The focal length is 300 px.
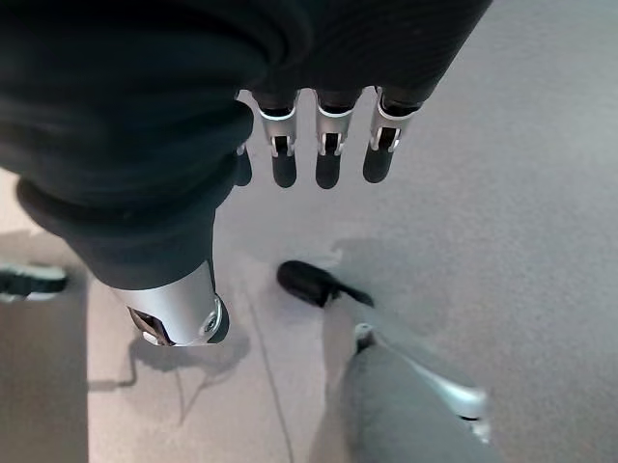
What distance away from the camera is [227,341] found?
60.6 centimetres

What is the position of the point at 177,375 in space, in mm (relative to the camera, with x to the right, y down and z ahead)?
(-236, 265, 622)

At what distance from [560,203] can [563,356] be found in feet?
0.88

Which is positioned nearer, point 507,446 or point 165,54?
point 165,54

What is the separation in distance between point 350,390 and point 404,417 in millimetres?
48

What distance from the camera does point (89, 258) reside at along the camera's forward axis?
0.10 m

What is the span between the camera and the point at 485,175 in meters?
0.57

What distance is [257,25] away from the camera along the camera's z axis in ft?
0.20

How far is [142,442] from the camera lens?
0.62 m

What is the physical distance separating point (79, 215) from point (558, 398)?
72.2cm

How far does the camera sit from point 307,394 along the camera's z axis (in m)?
0.57

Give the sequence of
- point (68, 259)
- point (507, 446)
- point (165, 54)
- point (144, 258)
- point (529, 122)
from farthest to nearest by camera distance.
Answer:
point (68, 259)
point (529, 122)
point (507, 446)
point (144, 258)
point (165, 54)

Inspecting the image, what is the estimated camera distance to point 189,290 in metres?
0.13

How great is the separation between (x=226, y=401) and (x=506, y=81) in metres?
0.82

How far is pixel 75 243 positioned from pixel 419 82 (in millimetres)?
114

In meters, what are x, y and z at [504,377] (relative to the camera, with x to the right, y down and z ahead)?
(0.368, 0.231, 0.533)

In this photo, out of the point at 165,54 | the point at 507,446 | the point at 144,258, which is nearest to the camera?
the point at 165,54

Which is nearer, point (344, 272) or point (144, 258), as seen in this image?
point (144, 258)

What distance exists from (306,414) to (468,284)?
1.256ft

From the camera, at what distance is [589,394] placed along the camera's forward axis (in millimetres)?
508

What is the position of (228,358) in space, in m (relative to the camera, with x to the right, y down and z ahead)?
(-0.129, 0.224, 0.603)

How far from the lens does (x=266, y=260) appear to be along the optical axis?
0.62 metres

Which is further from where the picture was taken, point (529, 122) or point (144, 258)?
point (529, 122)
